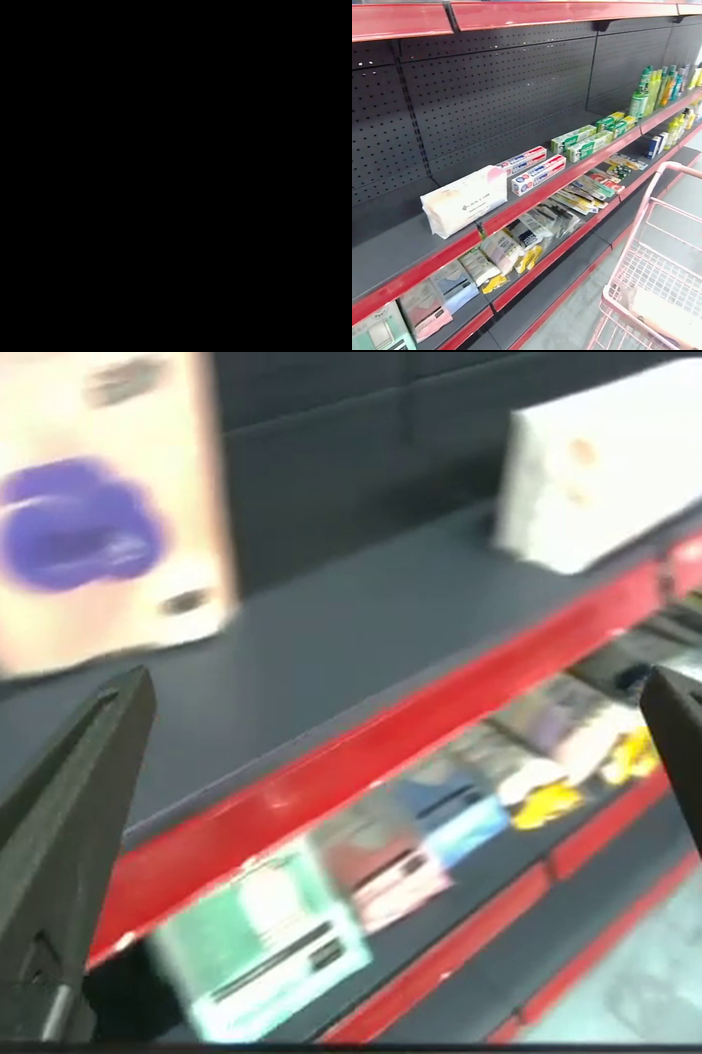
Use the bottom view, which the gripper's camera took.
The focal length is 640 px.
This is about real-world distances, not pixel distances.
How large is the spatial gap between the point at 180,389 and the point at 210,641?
5.95 inches

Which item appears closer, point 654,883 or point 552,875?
point 552,875

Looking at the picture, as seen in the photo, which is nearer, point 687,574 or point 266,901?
point 687,574

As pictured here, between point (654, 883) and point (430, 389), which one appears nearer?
point (430, 389)

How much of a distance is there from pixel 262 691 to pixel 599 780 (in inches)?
25.05

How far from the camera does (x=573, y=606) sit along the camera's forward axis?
0.438 metres

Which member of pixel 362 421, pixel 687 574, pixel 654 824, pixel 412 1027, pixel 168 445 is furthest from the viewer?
pixel 654 824

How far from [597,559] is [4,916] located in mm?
468

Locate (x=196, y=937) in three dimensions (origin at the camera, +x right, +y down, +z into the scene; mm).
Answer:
(-153, 232, 627)

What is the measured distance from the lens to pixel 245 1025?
0.619 m

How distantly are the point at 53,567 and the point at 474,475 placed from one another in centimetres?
39.8

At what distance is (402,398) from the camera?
2.198ft

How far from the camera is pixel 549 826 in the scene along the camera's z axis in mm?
819

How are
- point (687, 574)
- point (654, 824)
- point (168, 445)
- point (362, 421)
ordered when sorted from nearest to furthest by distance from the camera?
point (168, 445) → point (687, 574) → point (362, 421) → point (654, 824)

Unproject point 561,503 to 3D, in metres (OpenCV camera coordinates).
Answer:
(0.143, -0.137, 0.435)

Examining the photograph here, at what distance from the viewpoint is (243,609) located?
1.468 ft

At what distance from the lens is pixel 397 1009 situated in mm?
691

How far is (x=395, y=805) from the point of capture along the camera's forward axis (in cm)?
79.4

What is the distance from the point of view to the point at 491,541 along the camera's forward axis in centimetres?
50.0

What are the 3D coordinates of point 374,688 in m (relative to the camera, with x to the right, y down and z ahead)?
(0.014, -0.009, 0.372)

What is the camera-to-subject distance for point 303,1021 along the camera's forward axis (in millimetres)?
643

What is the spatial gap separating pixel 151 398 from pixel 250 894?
481mm

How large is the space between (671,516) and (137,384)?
395 millimetres
